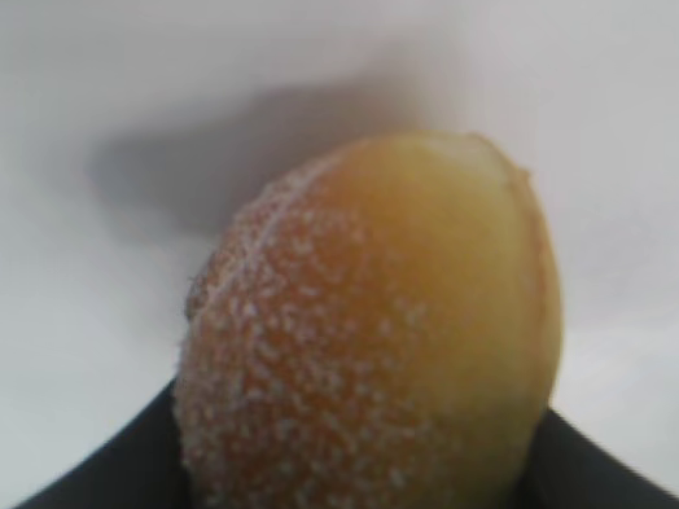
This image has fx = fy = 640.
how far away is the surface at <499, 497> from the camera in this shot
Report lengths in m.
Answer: about 0.079 m
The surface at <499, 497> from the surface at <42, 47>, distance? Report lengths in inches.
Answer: about 3.7 in
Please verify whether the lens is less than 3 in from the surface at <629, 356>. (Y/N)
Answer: N
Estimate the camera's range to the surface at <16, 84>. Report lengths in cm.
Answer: about 10.5 cm
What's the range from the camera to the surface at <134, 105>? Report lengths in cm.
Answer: about 10.7 cm
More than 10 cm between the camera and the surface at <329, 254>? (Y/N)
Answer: N
